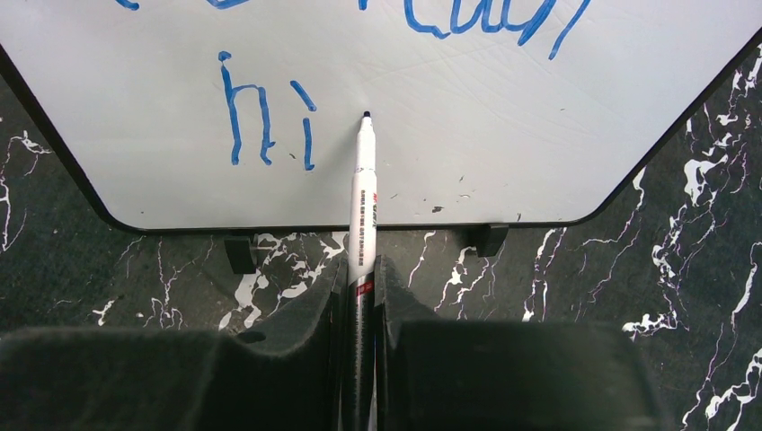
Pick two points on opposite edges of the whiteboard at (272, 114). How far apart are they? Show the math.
Actual span ≈ 28.4 cm
Opposite edges: (47, 114), (679, 114)
Span in the image = 679 - 47 = 632 px
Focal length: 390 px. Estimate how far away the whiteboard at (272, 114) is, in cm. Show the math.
Distance from the camera = focal length × actual span / span in the image = 390 × 28.4 / 632 = 17.5 cm
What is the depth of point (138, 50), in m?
0.14
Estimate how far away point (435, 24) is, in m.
0.14
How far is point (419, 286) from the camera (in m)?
0.27
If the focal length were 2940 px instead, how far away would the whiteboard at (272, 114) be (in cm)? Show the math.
Distance from the camera = focal length × actual span / span in the image = 2940 × 28.4 / 632 = 132.1 cm
